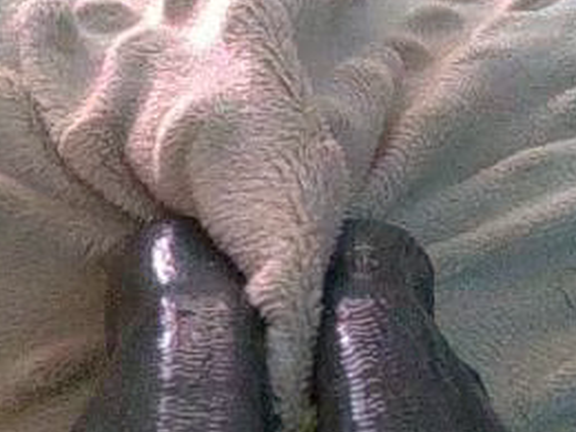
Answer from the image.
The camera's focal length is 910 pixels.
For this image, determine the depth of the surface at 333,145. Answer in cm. Roughly 9.0cm
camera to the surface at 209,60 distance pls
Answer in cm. Roughly 10.4cm
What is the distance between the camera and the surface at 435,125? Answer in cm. Roughly 12.1cm
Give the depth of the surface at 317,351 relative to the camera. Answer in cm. Roughly 7.3cm
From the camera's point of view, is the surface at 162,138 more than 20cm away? Nope
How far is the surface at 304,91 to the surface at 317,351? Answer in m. Roughly 0.032m
